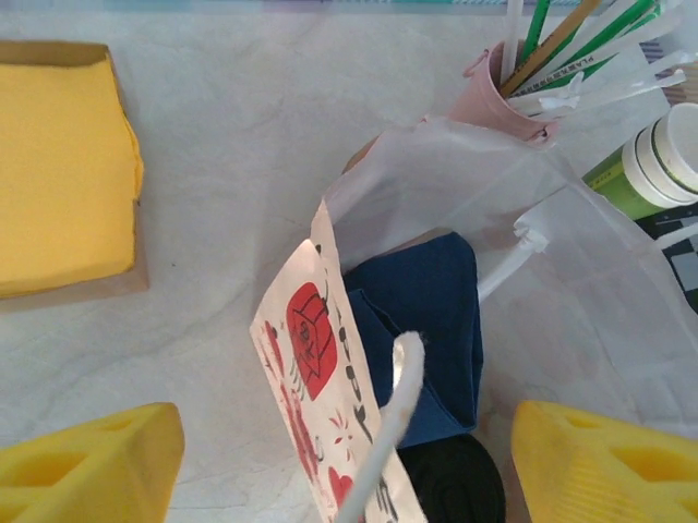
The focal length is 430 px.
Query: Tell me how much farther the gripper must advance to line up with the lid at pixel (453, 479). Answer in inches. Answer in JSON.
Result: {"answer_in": 4.1}
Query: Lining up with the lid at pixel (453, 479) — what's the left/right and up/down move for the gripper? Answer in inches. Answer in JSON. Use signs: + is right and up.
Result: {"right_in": 2.6, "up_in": -6.2}
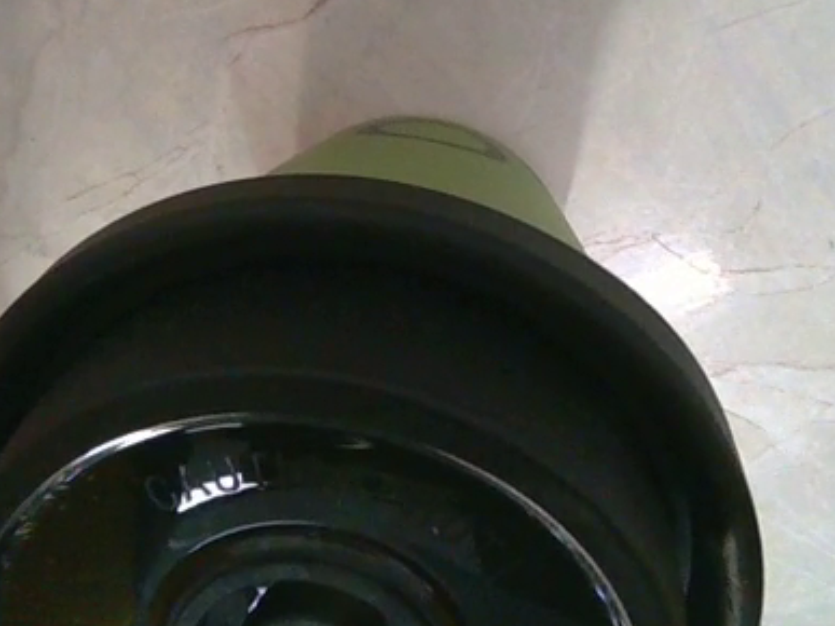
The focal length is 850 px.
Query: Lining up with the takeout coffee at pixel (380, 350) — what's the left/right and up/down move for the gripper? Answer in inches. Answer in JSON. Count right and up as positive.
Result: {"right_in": -0.2, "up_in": 1.1}
